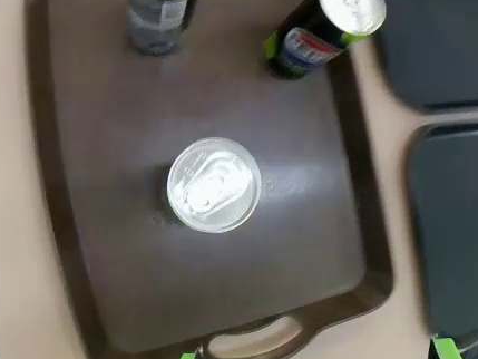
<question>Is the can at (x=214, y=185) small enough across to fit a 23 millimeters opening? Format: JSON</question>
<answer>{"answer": false}</answer>
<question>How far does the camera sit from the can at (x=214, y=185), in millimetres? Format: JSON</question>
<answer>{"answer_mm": 220}</answer>
